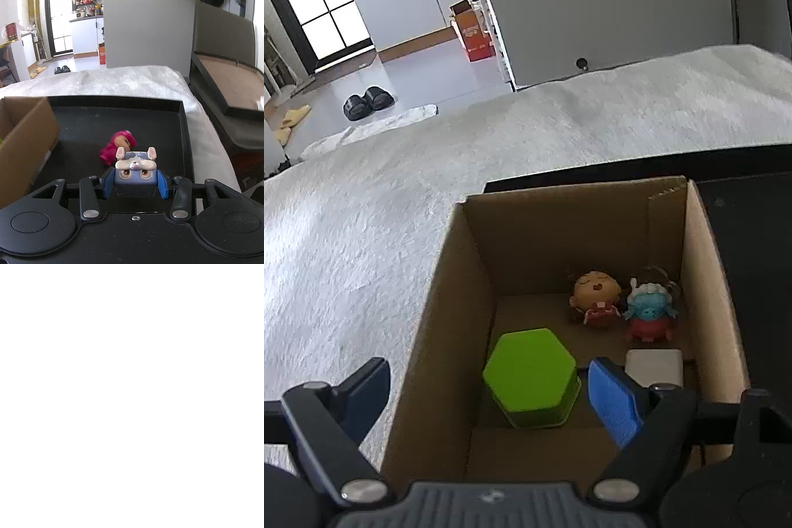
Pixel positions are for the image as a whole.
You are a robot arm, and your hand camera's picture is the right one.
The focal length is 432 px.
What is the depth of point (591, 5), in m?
1.238
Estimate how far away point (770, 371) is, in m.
0.226
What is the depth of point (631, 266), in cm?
28.1
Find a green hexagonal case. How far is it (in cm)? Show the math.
Position in the image: (531, 375)
Opposite edges: (486, 386), (577, 373)
Apparent span = sqrt((577 - 486)**2 + (386 - 373)**2) = 92 px
Physical span ~ 4.8 cm
Distance = focal length * physical span / apparent span = 432 * 4.8 / 92 = 22.5 cm
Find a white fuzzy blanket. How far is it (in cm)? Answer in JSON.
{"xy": [265, 253], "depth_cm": 50.1}
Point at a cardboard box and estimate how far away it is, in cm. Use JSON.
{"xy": [448, 276], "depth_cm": 23.9}
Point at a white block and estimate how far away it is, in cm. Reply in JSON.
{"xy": [653, 367], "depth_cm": 22.8}
